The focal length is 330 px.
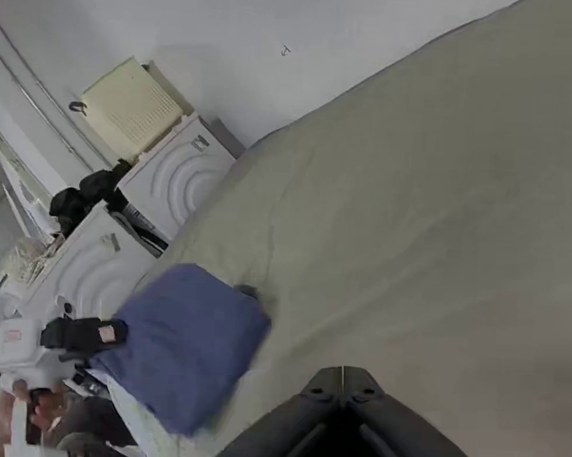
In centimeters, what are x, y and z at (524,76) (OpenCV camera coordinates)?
(29.6, -19.8, 31.9)

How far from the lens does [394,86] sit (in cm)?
70.9

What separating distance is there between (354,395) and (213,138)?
1691 millimetres

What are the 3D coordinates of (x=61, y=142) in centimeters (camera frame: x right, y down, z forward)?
(-156.8, -56.8, 193.8)

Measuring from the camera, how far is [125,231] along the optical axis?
1311mm

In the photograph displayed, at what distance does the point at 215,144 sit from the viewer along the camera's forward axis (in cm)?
165.2

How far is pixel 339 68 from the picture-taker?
3.804 ft

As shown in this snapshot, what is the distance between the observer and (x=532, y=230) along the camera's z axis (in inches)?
7.19

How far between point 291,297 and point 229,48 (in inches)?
53.49

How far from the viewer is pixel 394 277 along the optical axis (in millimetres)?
259

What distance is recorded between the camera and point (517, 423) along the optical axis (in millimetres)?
115

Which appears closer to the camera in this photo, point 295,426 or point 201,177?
point 295,426

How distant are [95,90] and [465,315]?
181.7cm

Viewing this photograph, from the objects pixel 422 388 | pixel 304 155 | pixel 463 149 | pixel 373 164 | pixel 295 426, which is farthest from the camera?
pixel 304 155

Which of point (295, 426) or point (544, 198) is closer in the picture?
point (295, 426)

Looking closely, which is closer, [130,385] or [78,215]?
[130,385]

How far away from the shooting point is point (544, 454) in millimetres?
93

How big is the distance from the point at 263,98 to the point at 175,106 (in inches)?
21.20

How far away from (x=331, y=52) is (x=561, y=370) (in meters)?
1.25

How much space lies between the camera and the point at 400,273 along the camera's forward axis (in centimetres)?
25.5

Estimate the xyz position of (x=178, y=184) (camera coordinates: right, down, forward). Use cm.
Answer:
(-50.0, -19.8, 149.0)

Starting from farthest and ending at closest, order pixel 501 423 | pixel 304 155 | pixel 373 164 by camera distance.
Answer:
pixel 304 155, pixel 373 164, pixel 501 423

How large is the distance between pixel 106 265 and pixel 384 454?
1400 millimetres
